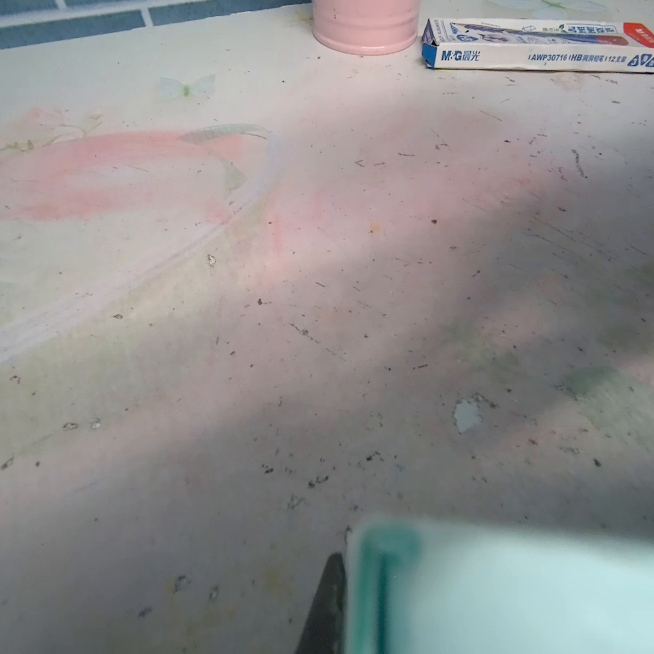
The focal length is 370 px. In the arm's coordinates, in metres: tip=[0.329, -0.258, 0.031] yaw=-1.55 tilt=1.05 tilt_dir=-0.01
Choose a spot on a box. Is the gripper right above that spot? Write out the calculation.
Box: pixel (509, 44)
Spot straight below the gripper: (348, 579)
Gap right in the picture ≈ 0.123 m
Gap up in the picture ≈ 0.333 m
Picture right, in the arm's axes = (cos(yaw), sin(yaw)) = (cos(-1.55), sin(-1.55)) = (0.021, -1.000)
Picture up, in the arm's axes = (-sin(yaw), cos(yaw)) = (1.000, 0.021)
Move = gap right * picture right + gap up * picture up = 0.123 * (0.021, -1.000) + 0.333 * (1.000, 0.021) = (0.336, -0.116) m
Goal = tip + move = (0.329, -0.258) + (0.336, -0.116) = (0.665, -0.374) m
Length of the move = sqrt(0.336^2 + (-0.116)^2) = 0.355 m
Lined up (within 0.02 m)? 0.355 >= 0.02, so no
